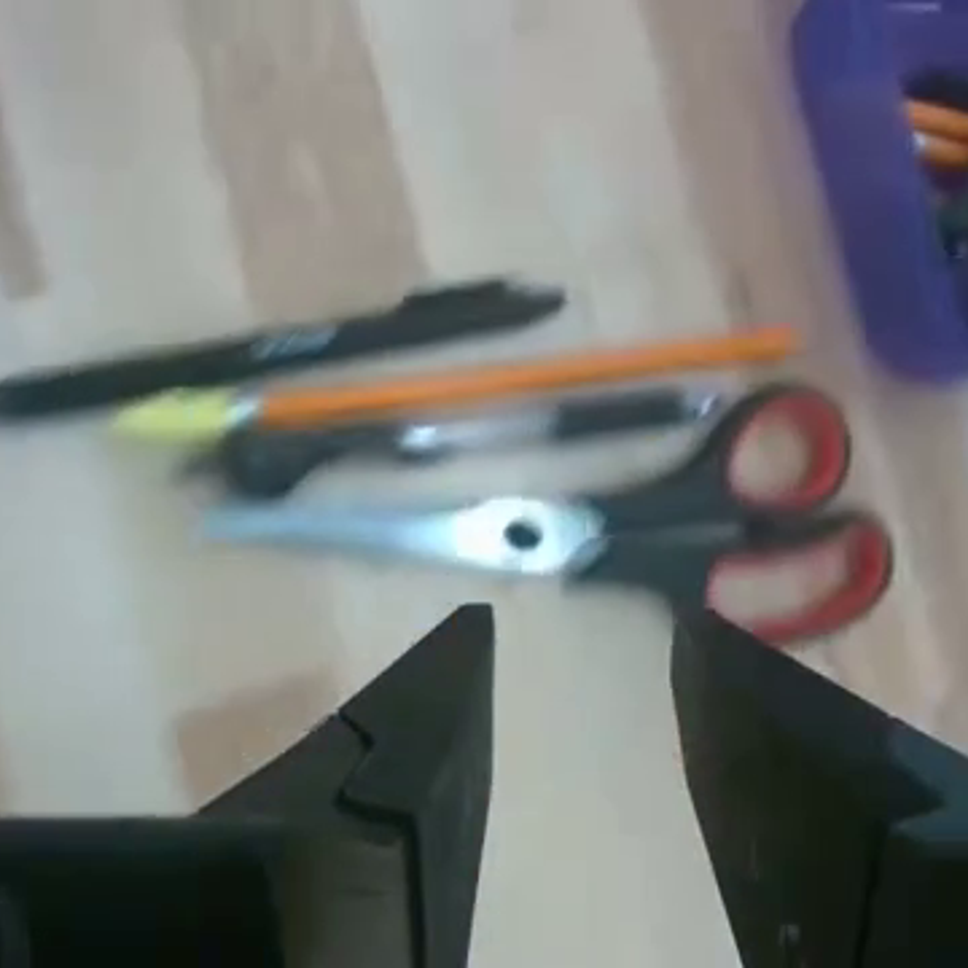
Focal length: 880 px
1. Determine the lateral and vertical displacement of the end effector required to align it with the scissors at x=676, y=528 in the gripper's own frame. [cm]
Right: 3.5 cm, down: 3.7 cm
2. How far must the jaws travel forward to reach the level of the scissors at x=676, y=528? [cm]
12.2 cm
